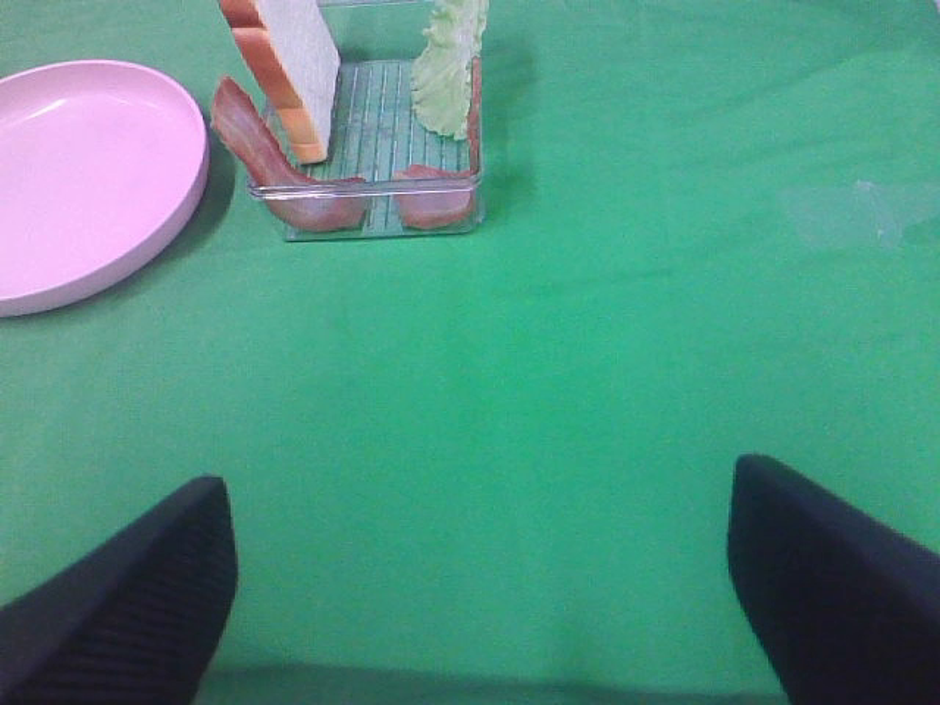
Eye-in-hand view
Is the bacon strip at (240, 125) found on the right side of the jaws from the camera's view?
nope
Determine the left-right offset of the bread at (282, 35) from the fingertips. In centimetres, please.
Close to 9.8 centimetres to the left.
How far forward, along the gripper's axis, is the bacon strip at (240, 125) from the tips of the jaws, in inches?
Around 12.1 inches forward.
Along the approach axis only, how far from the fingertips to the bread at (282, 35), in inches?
That'd be 13.8 inches.
